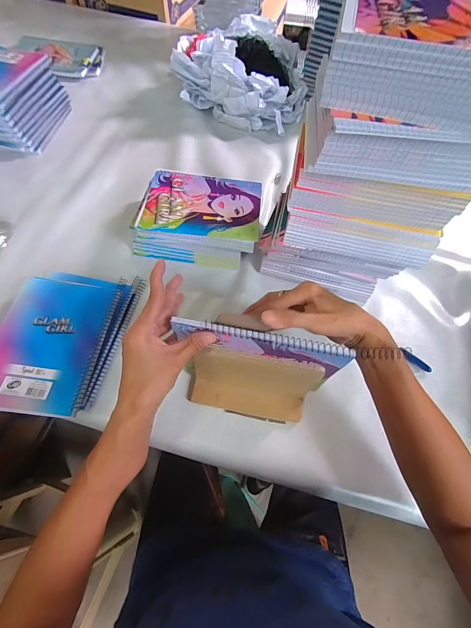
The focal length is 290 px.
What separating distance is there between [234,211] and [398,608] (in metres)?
1.321

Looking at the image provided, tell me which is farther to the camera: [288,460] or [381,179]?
[288,460]

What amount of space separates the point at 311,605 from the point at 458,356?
420 millimetres

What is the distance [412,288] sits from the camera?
0.542m

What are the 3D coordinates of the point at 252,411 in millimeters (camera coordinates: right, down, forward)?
(24, 139, 412)

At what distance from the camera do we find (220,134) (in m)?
0.745

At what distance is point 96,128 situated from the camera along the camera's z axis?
0.725 meters

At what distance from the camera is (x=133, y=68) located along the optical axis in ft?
2.943

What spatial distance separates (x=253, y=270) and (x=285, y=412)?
25.7 centimetres

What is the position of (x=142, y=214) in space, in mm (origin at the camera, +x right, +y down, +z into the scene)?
(-157, -168, 491)

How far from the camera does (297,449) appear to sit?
401 mm

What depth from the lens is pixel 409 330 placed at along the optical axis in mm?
505

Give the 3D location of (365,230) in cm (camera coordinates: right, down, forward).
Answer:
(17.4, -11.2, 38.9)

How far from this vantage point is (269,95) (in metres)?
0.707

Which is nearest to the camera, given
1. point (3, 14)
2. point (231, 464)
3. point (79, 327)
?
point (231, 464)

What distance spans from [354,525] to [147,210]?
48.05 inches

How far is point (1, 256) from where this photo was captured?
52.6 centimetres

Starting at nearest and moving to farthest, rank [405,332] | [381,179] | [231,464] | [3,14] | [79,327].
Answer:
[381,179] < [231,464] < [79,327] < [405,332] < [3,14]

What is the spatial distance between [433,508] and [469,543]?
1.35 inches

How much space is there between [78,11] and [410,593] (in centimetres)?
235.8

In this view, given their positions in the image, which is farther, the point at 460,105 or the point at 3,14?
the point at 3,14

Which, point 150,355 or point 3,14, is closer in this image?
point 150,355

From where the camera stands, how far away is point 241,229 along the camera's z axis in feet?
1.574
